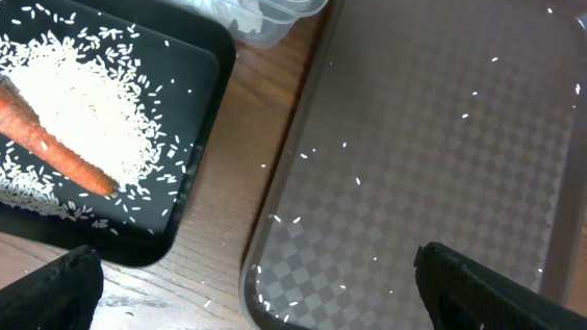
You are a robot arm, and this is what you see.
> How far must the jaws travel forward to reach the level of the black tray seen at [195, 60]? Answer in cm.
21.7 centimeters
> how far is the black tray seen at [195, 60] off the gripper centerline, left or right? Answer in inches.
2.0 inches left
